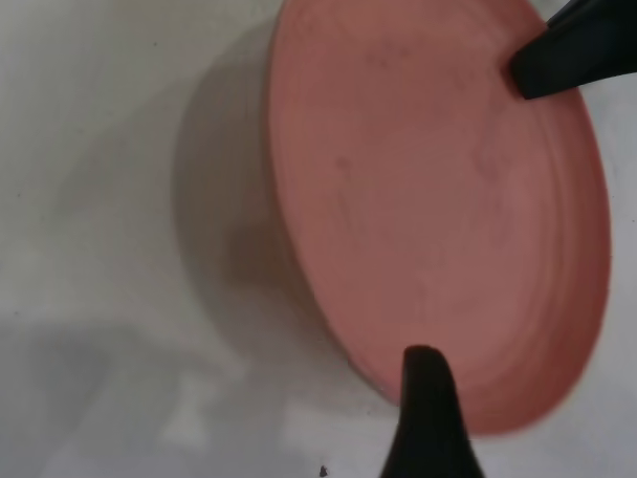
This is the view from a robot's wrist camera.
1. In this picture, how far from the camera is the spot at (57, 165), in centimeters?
26.1 cm
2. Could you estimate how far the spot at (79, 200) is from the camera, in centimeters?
26.1 cm
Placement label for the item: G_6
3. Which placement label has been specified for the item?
The specified placement label is G_6.
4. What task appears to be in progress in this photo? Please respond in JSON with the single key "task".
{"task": "gripping and handling a pink plate"}
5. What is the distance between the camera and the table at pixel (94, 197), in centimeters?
26.4 cm
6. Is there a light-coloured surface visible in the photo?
Yes, a light-coloured surface is visible in the photo.
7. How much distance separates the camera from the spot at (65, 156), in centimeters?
26.3 cm
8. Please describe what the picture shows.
The picture shows a tilted pink, plate-like object near two dark gripper fingers, above a pale surface with shadows and small dark specks.
